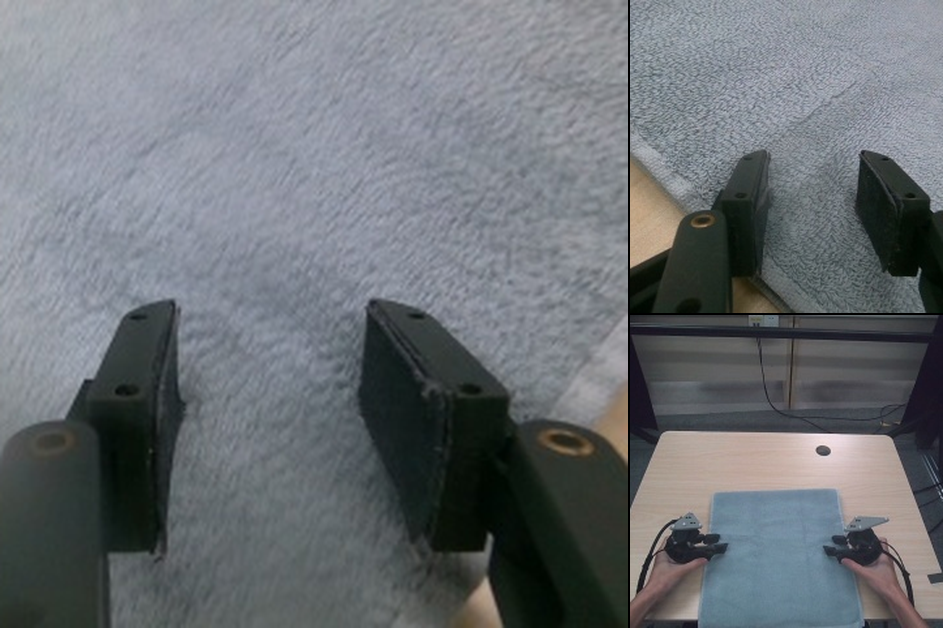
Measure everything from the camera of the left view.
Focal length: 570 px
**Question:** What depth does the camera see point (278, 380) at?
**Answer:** 0.110 m

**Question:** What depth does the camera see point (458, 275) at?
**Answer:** 0.123 m

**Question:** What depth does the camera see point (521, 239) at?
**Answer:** 0.127 m

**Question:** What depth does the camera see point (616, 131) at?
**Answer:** 0.143 m

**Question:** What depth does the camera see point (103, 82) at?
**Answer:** 0.167 m

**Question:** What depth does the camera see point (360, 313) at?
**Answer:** 0.119 m

